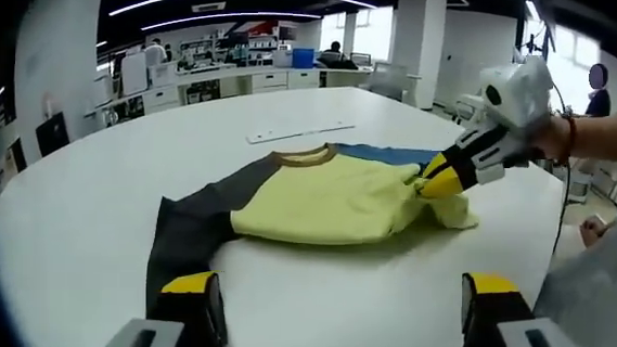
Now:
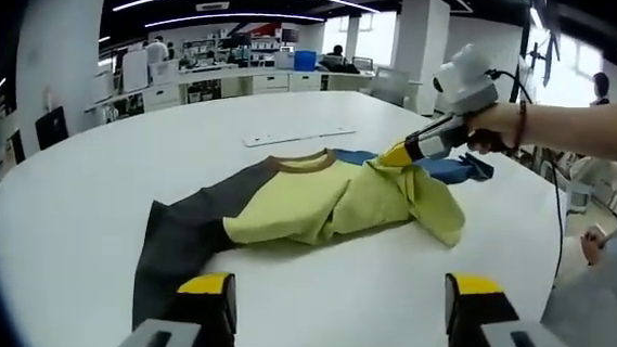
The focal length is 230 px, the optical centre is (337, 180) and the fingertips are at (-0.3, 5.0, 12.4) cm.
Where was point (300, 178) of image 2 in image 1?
[303, 171]
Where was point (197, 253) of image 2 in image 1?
[206, 243]
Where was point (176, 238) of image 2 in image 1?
[185, 231]
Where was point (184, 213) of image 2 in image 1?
[192, 207]
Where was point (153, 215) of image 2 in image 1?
[162, 210]
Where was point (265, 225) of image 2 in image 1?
[270, 217]
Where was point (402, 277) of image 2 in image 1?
[409, 267]
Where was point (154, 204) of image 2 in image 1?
[163, 200]
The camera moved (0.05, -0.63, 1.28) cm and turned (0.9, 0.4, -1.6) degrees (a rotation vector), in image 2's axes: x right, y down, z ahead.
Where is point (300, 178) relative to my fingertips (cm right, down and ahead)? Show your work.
Match in image 1: (303, 171)
Lens distortion: small
Corrected for the turn = (303, 171) rotated by (-0.9, -0.4, 1.6) degrees = (302, 174)
Parallax in y = 174 - 178 = -4 px, too small to triangulate
Depth ~ 37.1 cm
Right of the camera = (x - centre x) * depth / focal length = (300 - 337) * 37.1 / 230 = -6.0 cm
Down from the camera = (y - centre y) * depth / focal length = (178 - 180) * 37.1 / 230 = -0.3 cm
Offset = (right, down, depth) - fingertips = (-6.0, -0.3, 37.1) - (-0.3, 5.0, 12.4) = (-5.7, -5.3, 24.7) cm
Between the fingers? no
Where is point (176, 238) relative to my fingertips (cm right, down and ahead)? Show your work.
Match in image 1: (185, 231)
Lens distortion: too large to triangulate
Depth ~ 20.6 cm
Right of the camera ~ -18.2 cm
Down from the camera ~ 6.5 cm
Offset = (right, down, depth) - fingertips = (-18.2, 6.5, 20.6) - (-0.3, 5.0, 12.4) = (-17.9, 1.5, 8.2) cm
Between the fingers? no
